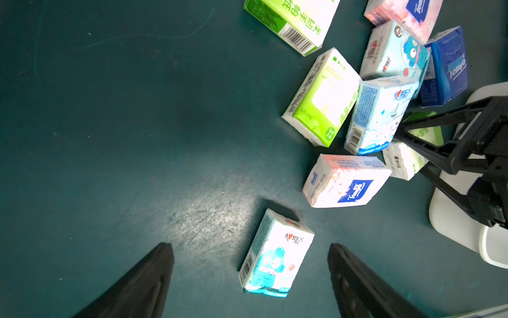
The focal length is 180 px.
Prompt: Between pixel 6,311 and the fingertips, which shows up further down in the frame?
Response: In the frame, pixel 6,311 appears further down.

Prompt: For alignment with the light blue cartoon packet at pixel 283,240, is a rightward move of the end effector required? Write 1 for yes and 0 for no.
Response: 1

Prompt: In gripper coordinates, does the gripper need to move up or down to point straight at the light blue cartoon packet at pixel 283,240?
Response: Go down.

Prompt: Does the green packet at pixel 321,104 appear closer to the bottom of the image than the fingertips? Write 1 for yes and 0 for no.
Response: 0.

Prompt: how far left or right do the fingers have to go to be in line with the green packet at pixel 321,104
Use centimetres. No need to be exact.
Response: From here, 6 cm to the right.

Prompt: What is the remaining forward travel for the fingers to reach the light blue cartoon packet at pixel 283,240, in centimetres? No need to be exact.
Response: Around 6 cm forward.

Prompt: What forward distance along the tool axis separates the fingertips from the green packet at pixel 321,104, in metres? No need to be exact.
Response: 0.10 m forward.

